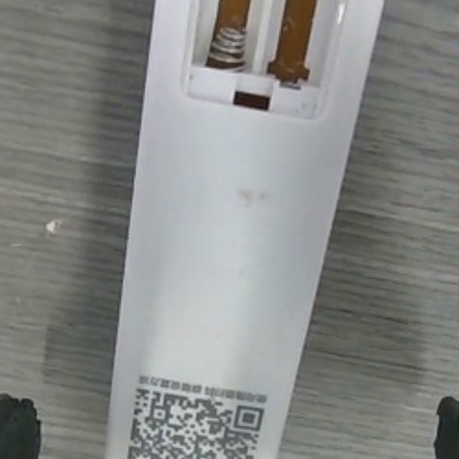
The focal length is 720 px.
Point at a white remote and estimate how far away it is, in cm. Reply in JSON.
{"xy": [224, 252], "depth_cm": 12.7}
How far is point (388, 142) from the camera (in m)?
0.14
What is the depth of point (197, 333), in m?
0.13
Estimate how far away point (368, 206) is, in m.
0.14
